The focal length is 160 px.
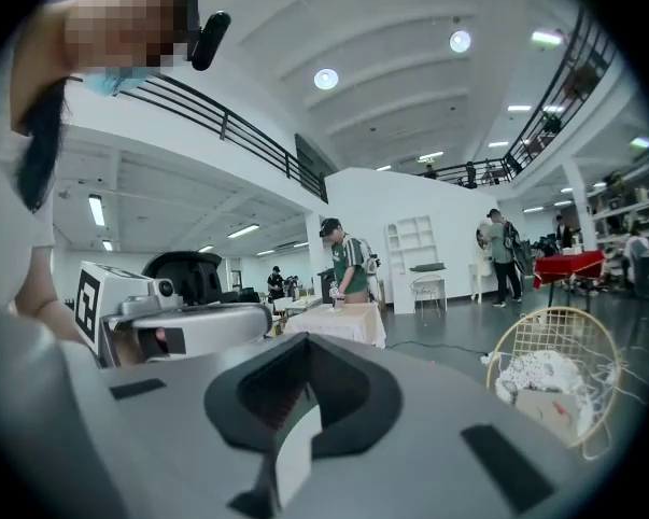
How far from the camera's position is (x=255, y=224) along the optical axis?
332.7 centimetres

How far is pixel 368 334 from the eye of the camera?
1211 millimetres

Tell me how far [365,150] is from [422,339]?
5.740m

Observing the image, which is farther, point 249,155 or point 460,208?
point 460,208

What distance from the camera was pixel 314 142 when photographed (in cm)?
380.1

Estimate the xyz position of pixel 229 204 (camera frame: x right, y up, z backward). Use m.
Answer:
(-1.629, 0.964, -2.457)

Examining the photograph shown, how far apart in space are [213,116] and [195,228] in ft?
8.121

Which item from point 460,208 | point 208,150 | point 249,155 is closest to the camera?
point 208,150

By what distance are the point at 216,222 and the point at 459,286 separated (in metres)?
5.240

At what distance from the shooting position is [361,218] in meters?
3.521

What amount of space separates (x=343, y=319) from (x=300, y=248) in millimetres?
4297

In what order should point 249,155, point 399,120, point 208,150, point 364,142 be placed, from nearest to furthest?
point 208,150, point 249,155, point 399,120, point 364,142

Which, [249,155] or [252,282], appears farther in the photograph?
[252,282]

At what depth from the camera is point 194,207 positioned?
231.1 cm

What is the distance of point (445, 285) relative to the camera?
2567mm

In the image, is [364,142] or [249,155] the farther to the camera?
[364,142]

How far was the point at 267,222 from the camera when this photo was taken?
3829mm

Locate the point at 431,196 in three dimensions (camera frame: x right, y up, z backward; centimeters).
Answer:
(221.9, 128.1, -294.2)

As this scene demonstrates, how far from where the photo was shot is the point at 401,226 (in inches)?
124.51

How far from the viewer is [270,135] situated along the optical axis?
8.603 ft

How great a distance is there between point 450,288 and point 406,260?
1.046m

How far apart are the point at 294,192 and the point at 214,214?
1.617 metres

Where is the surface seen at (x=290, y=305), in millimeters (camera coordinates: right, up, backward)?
(-629, -849, -2895)
